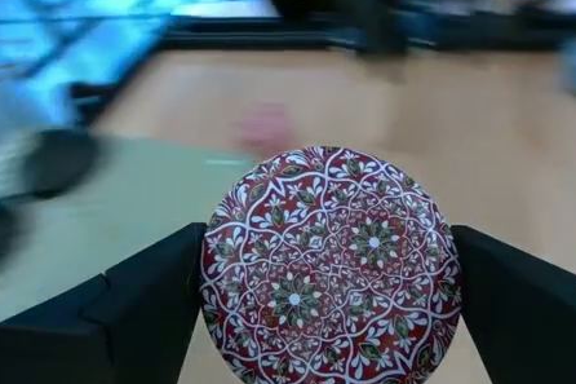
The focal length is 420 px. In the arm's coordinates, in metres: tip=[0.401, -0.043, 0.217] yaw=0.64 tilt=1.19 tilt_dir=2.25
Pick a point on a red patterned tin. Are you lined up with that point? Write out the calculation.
Red patterned tin: at (331, 272)
Spot straight below the gripper: (326, 242)
Gap right in the image ≈ 0.000 m
Gap up in the image ≈ -0.015 m
Image right, in the arm's axes = (cos(yaw), sin(yaw)) = (cos(0.64), sin(0.64)) = (0.802, 0.597)
Image up, in the arm's axes = (-sin(yaw), cos(yaw)) = (-0.597, 0.802)
Move = gap right × image right + gap up × image up = 0.000 × (0.802, 0.597) + (-0.015) × (-0.597, 0.802) = (0.009, -0.012) m
Target = tip + move = (0.401, -0.043) + (0.009, -0.012) = (0.410, -0.055) m
Distance to move = √(0.009² + (-0.012)²) = 0.015 m
Lined up (within 0.02 m)? 0.015 < 0.02, so yes
